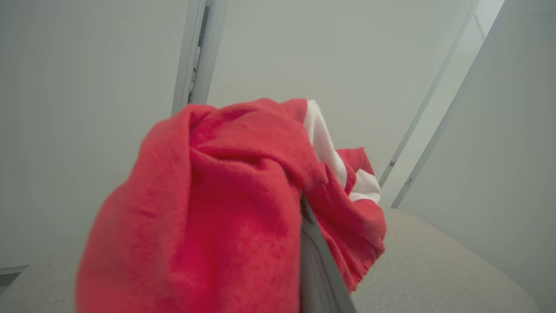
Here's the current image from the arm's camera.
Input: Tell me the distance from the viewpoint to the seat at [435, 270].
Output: 43.3 centimetres
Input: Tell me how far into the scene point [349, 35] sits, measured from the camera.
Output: 66.0 centimetres
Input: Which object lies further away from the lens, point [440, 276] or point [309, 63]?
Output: Point [309, 63]
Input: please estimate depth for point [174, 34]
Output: 44.6 centimetres
